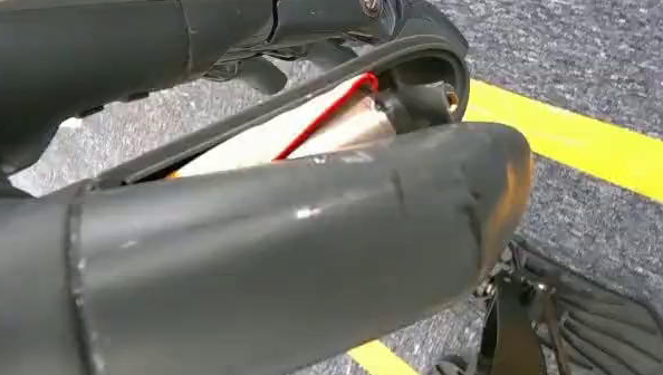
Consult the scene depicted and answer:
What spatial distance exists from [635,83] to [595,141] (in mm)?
64

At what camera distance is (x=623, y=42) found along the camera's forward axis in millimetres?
441

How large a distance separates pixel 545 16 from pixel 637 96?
0.403 ft

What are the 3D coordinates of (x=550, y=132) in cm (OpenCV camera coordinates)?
(22.9, -5.8, 49.1)

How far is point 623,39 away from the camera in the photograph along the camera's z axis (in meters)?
0.441

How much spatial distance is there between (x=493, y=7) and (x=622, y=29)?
13.4 centimetres

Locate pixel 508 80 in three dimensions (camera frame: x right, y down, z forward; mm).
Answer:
(195, -118, 518)

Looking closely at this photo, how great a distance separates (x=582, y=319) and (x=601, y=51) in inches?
10.40

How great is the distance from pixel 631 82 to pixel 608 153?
2.77 inches

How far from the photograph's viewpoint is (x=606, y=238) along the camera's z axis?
46.6 cm

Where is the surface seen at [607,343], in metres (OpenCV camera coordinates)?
(0.266, 0.150, 0.457)

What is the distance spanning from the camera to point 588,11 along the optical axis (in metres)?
0.457

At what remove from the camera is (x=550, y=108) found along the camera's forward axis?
1.609 ft

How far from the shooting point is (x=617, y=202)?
457 millimetres

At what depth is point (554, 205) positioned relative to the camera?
1.628 feet

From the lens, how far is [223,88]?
2.823ft

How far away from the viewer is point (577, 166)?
47.7 centimetres

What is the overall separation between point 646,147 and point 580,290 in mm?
152
